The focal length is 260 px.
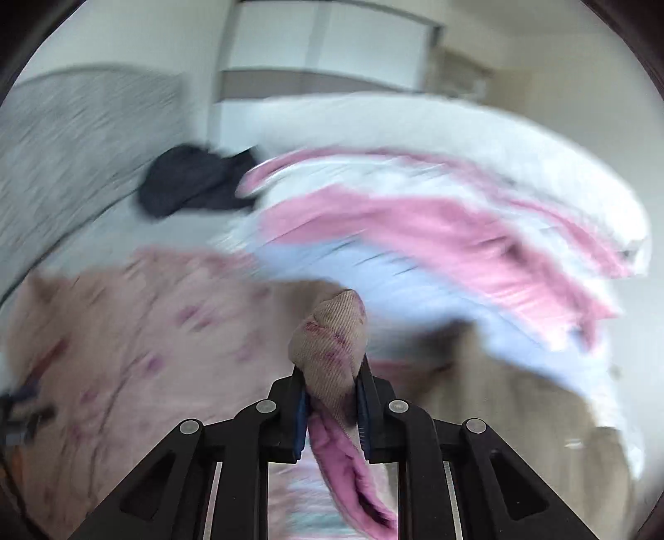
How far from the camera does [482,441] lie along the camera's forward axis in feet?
0.178

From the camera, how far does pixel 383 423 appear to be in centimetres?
7.0

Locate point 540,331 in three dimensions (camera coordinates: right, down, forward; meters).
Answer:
(0.359, 0.078, 0.325)

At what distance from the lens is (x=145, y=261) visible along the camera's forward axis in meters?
0.431

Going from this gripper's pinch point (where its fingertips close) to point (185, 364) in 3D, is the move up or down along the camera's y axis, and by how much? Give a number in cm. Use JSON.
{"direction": "down", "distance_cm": 7.1}

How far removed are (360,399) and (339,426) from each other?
21 millimetres

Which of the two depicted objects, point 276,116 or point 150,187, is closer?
point 276,116

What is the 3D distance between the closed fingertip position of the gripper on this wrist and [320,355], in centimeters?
3.4

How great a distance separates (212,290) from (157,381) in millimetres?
189

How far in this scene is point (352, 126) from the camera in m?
0.361

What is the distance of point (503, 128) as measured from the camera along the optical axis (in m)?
0.264

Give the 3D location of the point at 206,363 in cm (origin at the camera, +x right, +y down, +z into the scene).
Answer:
(-17.0, 10.5, 30.6)

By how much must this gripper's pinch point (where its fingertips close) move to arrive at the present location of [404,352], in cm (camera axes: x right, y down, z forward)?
(11.9, 7.3, 26.9)

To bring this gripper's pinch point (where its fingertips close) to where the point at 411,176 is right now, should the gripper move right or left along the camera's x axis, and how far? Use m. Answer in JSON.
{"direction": "right", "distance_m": 0.120}

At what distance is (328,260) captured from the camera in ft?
1.496

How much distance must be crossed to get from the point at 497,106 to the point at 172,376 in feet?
9.308

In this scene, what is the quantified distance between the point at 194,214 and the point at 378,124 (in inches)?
23.62

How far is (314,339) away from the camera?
101 millimetres

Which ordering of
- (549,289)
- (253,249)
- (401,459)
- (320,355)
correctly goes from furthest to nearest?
(253,249), (549,289), (320,355), (401,459)

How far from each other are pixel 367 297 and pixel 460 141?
31.0cm

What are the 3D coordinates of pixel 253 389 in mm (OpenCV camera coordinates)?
(-99, 130, 293)

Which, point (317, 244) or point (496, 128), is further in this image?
point (317, 244)

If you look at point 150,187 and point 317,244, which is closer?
point 317,244

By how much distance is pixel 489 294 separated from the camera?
1.168ft

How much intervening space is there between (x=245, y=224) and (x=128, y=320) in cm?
41.9

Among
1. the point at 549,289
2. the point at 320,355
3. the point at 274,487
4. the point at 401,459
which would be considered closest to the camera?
the point at 401,459

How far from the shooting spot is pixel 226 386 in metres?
0.288
